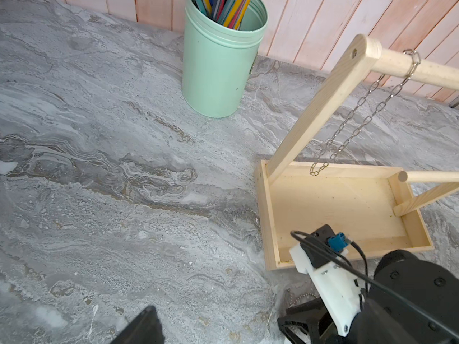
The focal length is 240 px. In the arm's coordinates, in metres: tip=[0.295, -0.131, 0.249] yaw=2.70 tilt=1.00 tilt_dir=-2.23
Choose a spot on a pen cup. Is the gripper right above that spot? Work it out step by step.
Pen cup: at (221, 50)
Going straight down, the gripper lands at: (196, 315)
Error right in the picture ≈ -0.016 m, after correcting for the viewing angle (in raw pixels, the point is right of the landing spot)
Error up in the picture ≈ 0.280 m
Picture right, in the arm's axes = (cos(yaw), sin(yaw)) = (cos(2.70), sin(2.70)) = (-0.904, 0.427)
Picture up, in the arm's axes = (-sin(yaw), cos(yaw)) = (-0.427, -0.904)
Move = error right × picture right + error up × picture up = -0.016 × (-0.904, 0.427) + 0.280 × (-0.427, -0.904) = (-0.105, -0.260) m
New position = tip + move = (0.295, -0.131) + (-0.105, -0.260) = (0.190, -0.391) m
Distance to move = √((-0.105)² + (-0.260)²) = 0.280 m
Lined up (within 0.02 m)? 0.280 ≥ 0.02, so no
